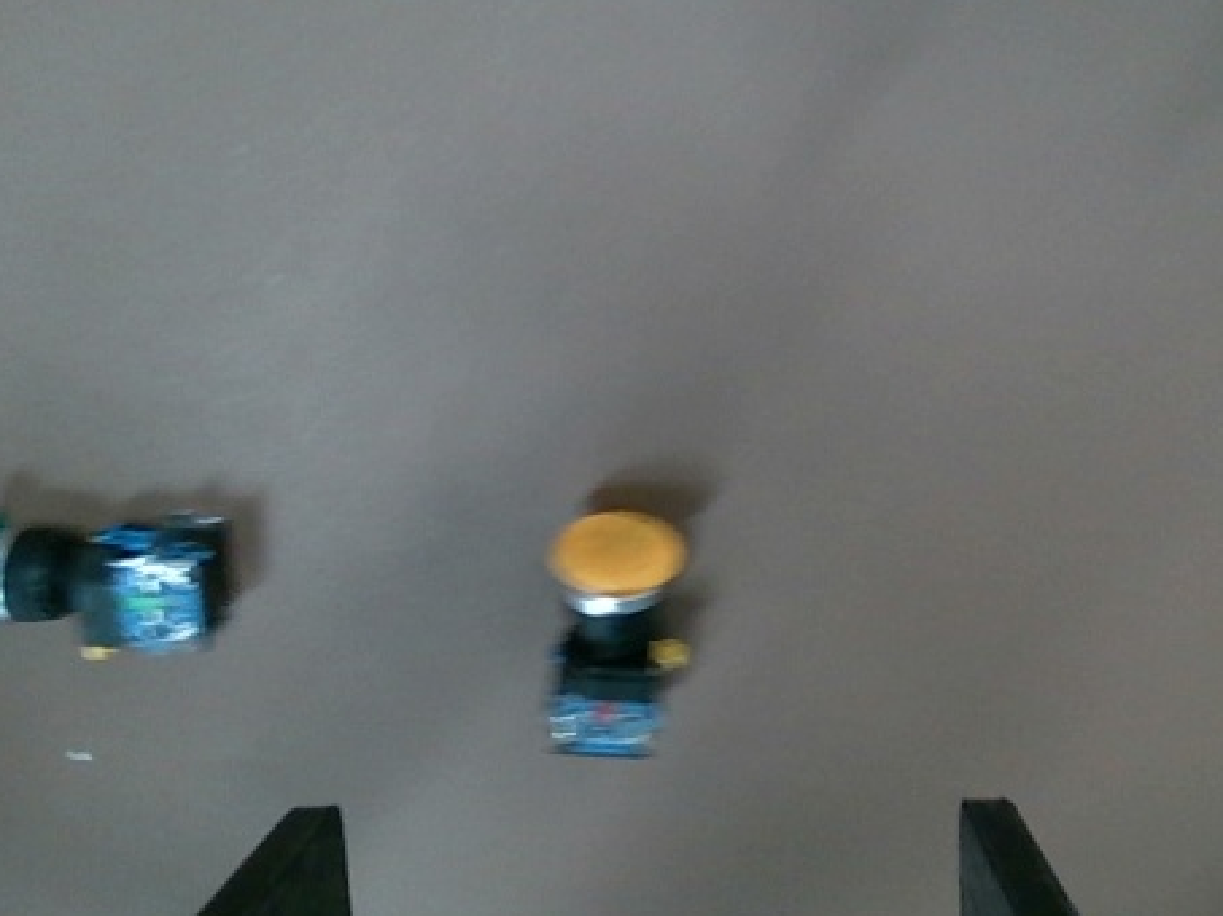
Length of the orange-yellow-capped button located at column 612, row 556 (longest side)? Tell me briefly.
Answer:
Somewhere around 41 mm.
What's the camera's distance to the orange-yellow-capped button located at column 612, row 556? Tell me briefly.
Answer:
Roughly 318 mm.
